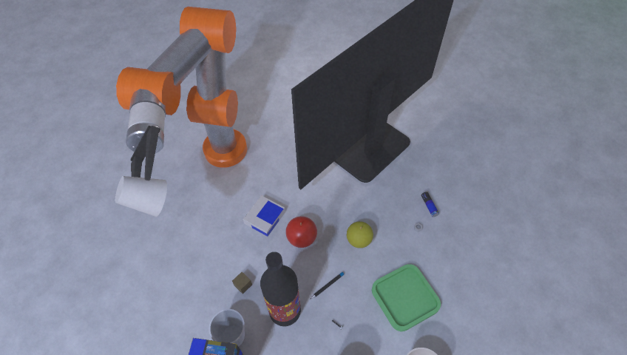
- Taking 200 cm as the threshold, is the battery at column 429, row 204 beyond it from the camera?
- nope
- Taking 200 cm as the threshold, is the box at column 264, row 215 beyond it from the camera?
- nope
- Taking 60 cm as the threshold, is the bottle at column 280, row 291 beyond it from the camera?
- yep
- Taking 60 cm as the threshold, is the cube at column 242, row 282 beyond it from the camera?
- yep
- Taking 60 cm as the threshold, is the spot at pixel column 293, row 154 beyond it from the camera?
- yep
